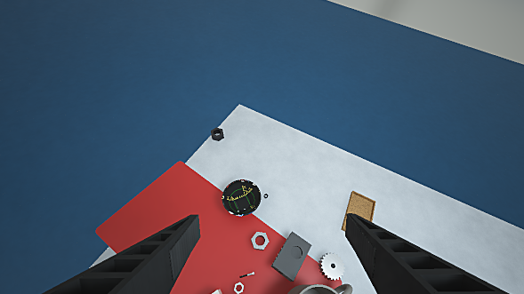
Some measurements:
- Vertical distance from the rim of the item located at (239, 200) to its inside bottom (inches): 1.3 inches
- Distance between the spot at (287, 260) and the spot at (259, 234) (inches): 2.9 inches
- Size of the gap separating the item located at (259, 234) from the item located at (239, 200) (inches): 1.5 inches
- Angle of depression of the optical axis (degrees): 54°
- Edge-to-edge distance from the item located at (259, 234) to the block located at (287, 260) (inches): 1.1 inches
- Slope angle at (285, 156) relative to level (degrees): 0°
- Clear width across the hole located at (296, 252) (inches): 0.9 inches
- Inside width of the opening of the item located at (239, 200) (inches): 3.1 inches
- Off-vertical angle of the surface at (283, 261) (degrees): 90°
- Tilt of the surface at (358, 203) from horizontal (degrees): 0°
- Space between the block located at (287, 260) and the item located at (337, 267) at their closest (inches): 1.2 inches
